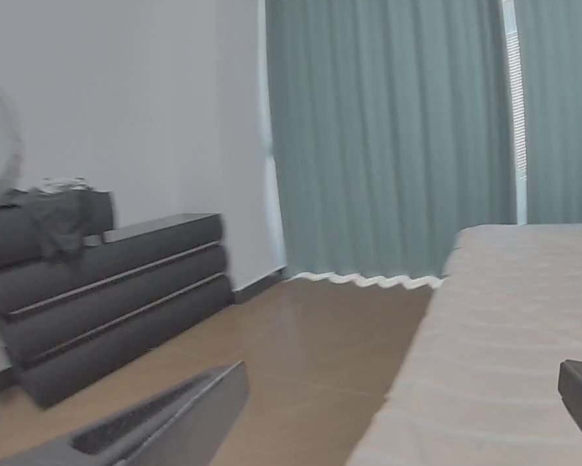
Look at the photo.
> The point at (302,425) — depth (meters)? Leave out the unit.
1.03
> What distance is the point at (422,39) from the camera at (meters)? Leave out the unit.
1.63
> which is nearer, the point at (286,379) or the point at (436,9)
point at (286,379)
